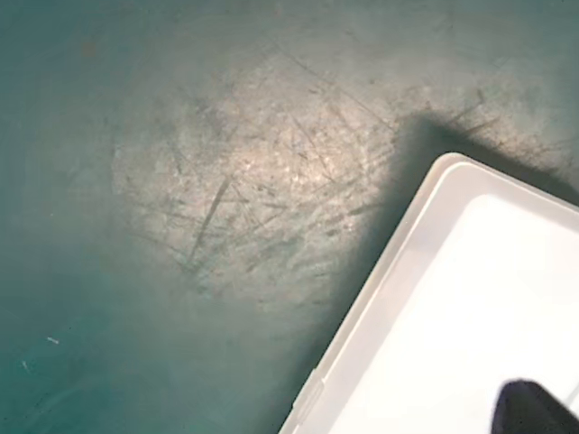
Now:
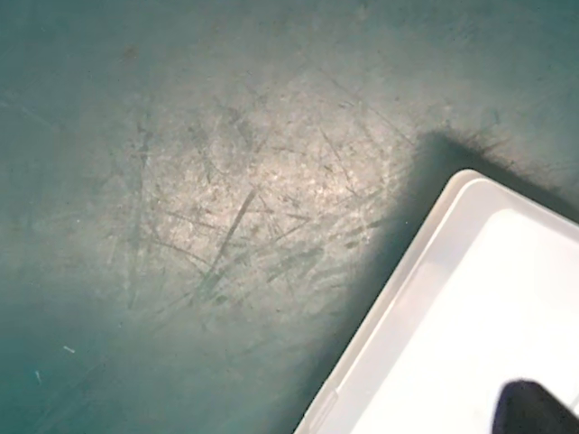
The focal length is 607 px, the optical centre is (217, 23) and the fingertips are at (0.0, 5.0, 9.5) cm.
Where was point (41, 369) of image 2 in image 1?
[28, 360]
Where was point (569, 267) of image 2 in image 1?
[561, 252]
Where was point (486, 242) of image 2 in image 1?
[467, 227]
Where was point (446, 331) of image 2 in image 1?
[432, 319]
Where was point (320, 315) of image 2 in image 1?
[304, 305]
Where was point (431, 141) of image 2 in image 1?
[411, 124]
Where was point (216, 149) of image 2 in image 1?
[185, 139]
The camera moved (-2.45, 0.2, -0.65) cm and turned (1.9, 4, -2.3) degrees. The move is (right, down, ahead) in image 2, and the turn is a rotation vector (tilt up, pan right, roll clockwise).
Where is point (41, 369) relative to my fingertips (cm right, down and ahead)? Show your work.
In image 1: (28, 360)
Lens distortion: small
Without the rotation = (28, 360) rotated by (-1.9, -4, 2.3) degrees = (-38, 387)
Parallax in x = -38 - 41 = -79 px
Pixels from centre = -38 - 217 = -255 px
Depth = (focal length × move right - pixels from centre × move ahead) / parallax = (607 × (-2.45) - (-255) × (-0.65)) / (-79) = (-1487.15 - 165.75) / (-79) = -1652.9 / (-79) = 20.9 cm
Right of the camera ≈ -6.1 cm
Down from the camera ≈ 11.1 cm
Offset = (right, down, depth) - fingertips = (-6.1, 11.1, 20.9) - (0.0, 5.0, 9.5) = (-6.1, 6.1, 11.4) cm
Is that point where the fingertips would close? no
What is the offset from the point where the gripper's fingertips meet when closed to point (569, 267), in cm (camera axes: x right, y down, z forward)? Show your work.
In image 1: (561, 252)
Lens distortion: small
Without the rotation = (561, 252) rotated by (-1.9, -4, 2.3) degrees = (502, 279)
Parallax in x = 502 - 569 = -67 px
Pixels from centre = 502 - 217 = 285 px
Depth = (focal length × move right - pixels from centre × move ahead) / parallax = (607 × (-2.45) - 285 × (-0.65)) / (-67) = (-1487.15 - (-185.25)) / (-67) = -1301.9 / (-67) = 19.4 cm
Right of the camera ≈ 11.3 cm
Down from the camera ≈ 7.3 cm
Offset = (right, down, depth) - fingertips = (11.3, 7.3, 19.4) - (0.0, 5.0, 9.5) = (11.3, 2.3, 9.9) cm
Is that point where the fingertips would close? no
